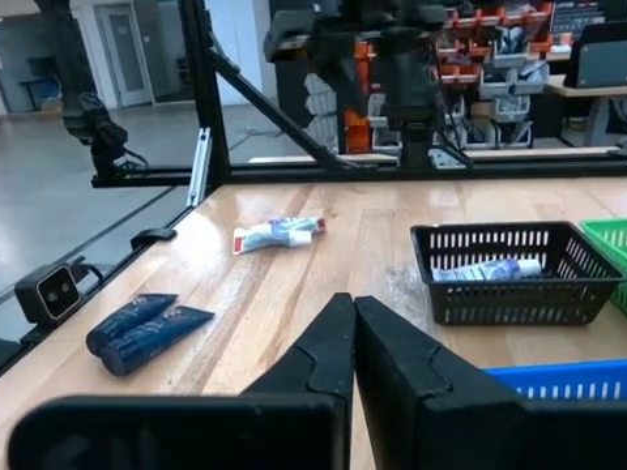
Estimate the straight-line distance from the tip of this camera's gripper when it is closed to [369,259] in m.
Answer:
0.39

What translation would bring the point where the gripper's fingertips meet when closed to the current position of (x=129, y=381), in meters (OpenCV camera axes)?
(-0.159, 0.101, 0.230)

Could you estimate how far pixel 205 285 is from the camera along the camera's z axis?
471mm

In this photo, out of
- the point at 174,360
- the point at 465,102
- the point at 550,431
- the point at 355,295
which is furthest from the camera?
the point at 465,102

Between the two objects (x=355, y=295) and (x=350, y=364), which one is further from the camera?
(x=355, y=295)

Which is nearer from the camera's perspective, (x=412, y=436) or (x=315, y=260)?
(x=412, y=436)

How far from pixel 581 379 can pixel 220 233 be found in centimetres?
46.9

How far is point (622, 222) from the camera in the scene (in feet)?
1.33

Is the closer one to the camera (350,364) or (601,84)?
(350,364)

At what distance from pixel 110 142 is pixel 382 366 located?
0.85m

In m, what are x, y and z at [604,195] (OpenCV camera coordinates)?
(0.422, -0.058, 0.612)

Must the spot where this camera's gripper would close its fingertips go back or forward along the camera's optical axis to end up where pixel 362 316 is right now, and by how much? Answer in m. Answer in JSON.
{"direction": "back", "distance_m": 0.023}

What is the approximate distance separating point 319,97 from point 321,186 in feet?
6.88

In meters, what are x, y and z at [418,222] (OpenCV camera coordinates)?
(0.144, -0.017, 0.581)

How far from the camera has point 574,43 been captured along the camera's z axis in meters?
1.94

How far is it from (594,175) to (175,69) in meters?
4.41

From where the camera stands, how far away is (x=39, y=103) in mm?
4425

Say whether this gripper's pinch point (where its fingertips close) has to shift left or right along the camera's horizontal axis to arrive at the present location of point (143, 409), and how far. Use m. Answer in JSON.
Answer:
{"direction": "left", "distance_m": 0.023}

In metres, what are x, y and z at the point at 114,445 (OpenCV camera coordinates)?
(-0.016, 0.017, 0.034)

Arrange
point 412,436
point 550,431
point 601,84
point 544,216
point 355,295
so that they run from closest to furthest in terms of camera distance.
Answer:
point 550,431 → point 412,436 → point 355,295 → point 544,216 → point 601,84

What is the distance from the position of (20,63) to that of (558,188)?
523.3 centimetres

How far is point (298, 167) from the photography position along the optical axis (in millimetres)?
805

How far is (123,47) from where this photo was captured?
4245mm

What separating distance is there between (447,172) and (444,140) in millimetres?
61

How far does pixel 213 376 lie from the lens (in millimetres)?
339

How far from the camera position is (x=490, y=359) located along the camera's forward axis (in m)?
0.33

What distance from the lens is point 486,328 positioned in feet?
1.20
